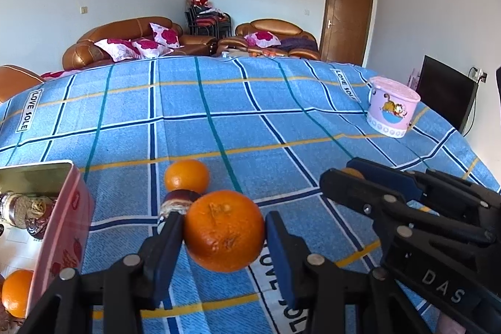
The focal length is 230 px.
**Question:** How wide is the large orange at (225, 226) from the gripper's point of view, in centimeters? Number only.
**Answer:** 4.1

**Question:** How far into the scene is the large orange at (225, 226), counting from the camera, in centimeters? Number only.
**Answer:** 10.6

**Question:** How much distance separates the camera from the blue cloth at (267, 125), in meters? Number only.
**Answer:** 0.303

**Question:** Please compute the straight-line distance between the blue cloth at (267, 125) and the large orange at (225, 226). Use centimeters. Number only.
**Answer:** 22.1

